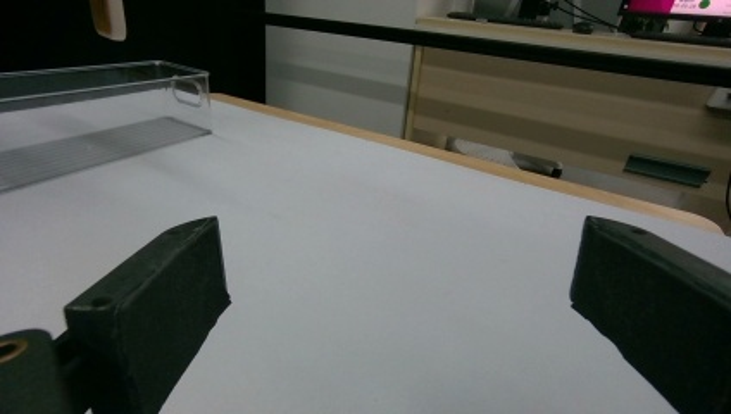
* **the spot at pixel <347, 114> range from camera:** 167.0 centimeters
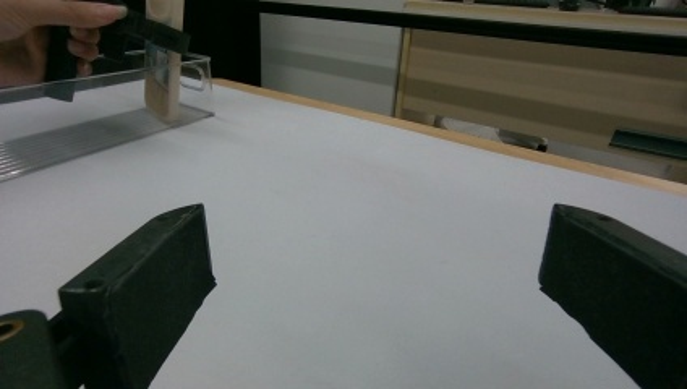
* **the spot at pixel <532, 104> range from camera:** 129.4 centimeters
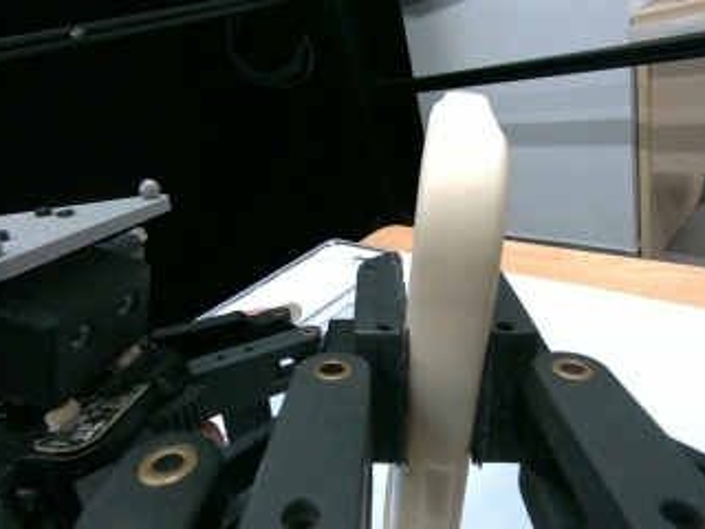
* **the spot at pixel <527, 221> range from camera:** 161.9 centimeters
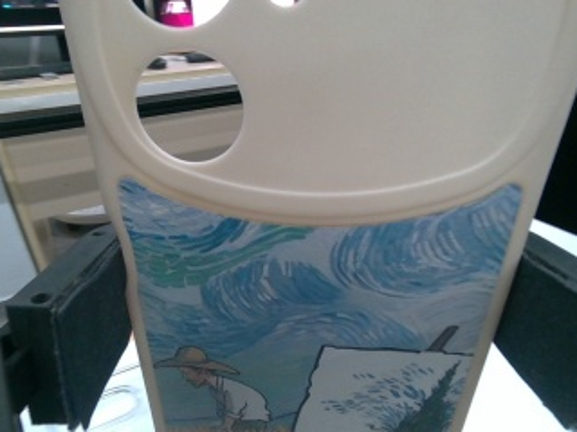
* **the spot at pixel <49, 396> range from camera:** 6.1 centimeters
